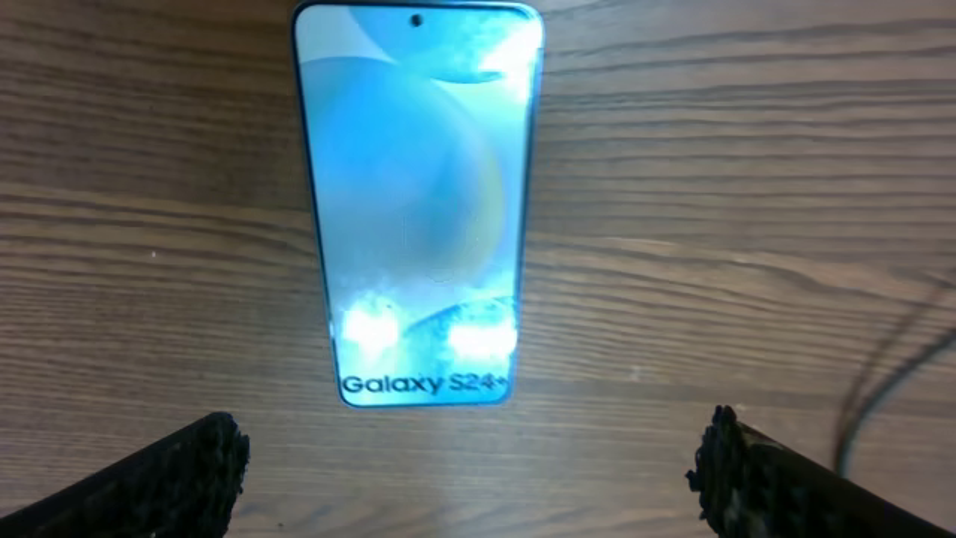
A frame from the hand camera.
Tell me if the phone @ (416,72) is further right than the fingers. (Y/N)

N

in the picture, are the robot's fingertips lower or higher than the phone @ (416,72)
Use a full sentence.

In the picture, the robot's fingertips appear lower than the phone @ (416,72).

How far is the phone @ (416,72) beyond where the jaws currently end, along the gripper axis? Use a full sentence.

Measured along the approach axis, the fingertips are short of the phone @ (416,72) by 8.8 centimeters.

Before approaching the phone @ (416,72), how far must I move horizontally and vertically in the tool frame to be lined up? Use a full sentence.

Move the gripper 1.9 centimeters to the left and 6.1 centimeters up.

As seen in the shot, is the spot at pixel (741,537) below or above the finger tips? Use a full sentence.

The spot at pixel (741,537) appears below the finger tips in the shot.

